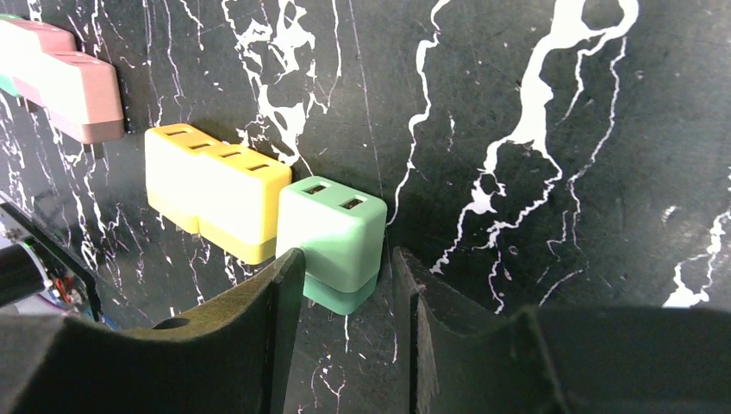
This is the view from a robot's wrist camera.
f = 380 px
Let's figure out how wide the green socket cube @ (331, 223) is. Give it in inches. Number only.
1.7
